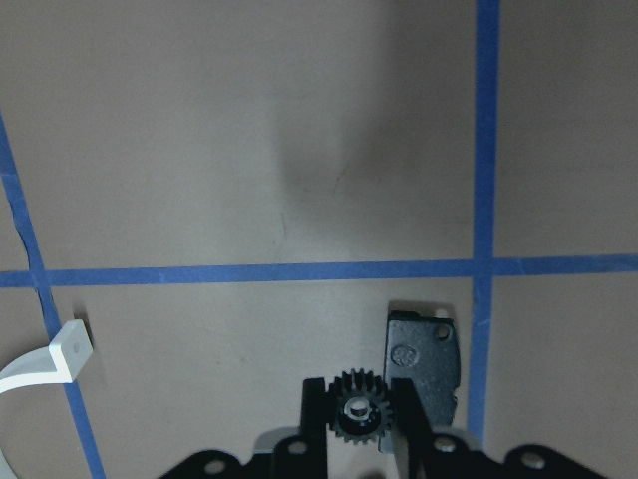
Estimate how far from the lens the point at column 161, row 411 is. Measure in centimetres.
28.3 cm.

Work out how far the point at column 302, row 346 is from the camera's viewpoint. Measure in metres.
0.261 m.

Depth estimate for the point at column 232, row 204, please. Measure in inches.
9.3 in.

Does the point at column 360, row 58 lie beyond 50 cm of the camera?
No.

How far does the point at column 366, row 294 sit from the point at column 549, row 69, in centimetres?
13.7 cm.

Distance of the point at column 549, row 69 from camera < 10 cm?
No.

